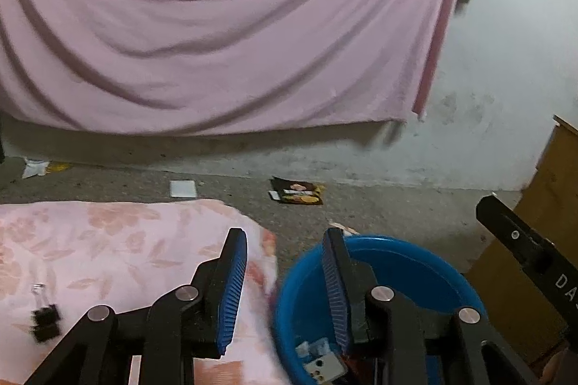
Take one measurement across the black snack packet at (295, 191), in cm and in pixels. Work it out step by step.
True size ≈ 21.8 cm
Edge pixels: (270, 188), (322, 196)
Size in the image = √((322 − 270)² + (196 − 188)²) = 53 px
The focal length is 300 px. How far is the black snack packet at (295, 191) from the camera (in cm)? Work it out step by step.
Distance = focal length × true size / size in the image = 300 × 21.8 / 53 = 123.4 cm
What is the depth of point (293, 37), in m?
0.900
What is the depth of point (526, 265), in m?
0.117
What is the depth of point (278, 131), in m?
1.141
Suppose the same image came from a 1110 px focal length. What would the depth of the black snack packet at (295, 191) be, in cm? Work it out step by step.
Distance = focal length × true size / size in the image = 1110 × 21.8 / 53 = 456.6 cm
